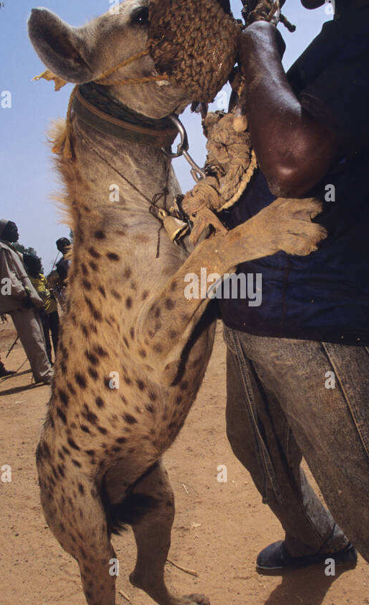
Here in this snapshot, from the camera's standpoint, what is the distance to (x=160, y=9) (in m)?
2.06

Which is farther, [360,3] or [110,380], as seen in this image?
[110,380]

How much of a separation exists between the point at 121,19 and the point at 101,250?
1.11 m

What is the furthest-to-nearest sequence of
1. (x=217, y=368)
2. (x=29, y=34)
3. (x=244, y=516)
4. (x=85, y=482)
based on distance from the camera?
(x=217, y=368)
(x=244, y=516)
(x=85, y=482)
(x=29, y=34)

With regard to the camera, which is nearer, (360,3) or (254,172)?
(360,3)

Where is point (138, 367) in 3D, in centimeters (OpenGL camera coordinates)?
(-22, -31, -251)

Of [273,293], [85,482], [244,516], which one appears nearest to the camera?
[273,293]

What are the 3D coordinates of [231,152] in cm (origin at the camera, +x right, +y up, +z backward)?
(17, 54, -190)

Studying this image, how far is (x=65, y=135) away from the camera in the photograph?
2.81m

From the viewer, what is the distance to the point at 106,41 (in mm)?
2555

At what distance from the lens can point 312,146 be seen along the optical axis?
1.44 metres

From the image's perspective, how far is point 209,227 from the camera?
218 centimetres

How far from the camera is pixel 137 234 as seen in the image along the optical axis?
2592 mm

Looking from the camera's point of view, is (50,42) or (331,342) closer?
(331,342)

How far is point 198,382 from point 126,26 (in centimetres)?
175

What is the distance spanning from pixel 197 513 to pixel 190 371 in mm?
1986

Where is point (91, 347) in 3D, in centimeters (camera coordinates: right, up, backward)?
(-46, -23, -264)

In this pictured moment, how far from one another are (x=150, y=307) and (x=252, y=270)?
0.60 metres

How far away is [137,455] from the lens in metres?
2.78

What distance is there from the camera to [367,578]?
2973 mm

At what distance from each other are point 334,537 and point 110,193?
2.37 metres

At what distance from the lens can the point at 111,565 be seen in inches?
108

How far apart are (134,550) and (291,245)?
305 cm
